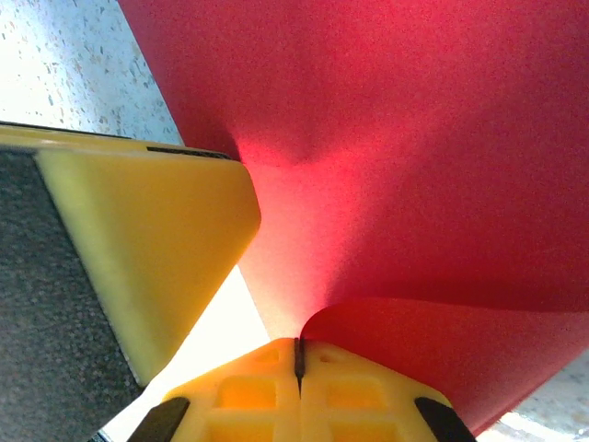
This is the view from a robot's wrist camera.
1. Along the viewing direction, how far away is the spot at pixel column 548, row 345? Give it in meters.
0.062 m
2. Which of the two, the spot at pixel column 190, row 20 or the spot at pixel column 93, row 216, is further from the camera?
the spot at pixel column 190, row 20
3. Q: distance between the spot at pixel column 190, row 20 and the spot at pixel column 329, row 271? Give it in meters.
0.070 m
